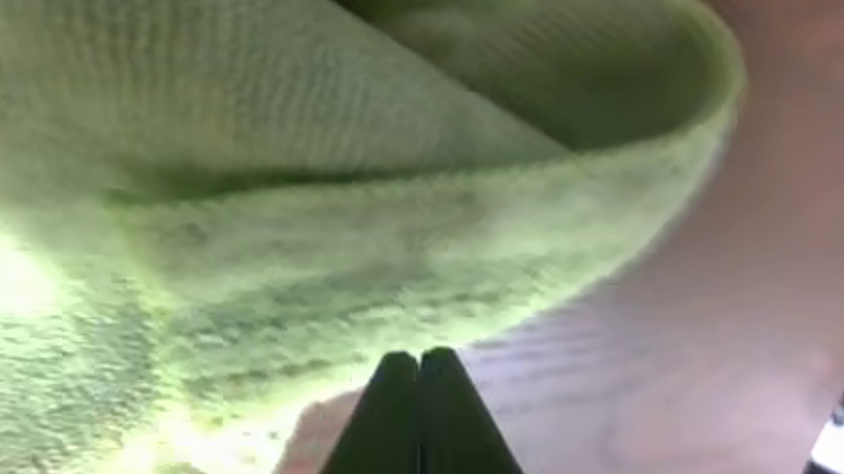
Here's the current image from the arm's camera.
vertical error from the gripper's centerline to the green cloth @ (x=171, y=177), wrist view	30 millimetres up
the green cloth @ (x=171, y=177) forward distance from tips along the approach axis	13 millimetres
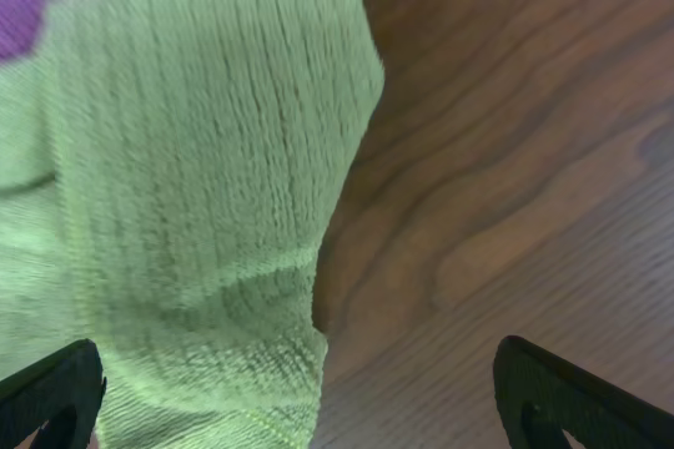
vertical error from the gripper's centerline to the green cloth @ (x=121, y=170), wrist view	33 millimetres up
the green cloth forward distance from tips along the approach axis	52 millimetres
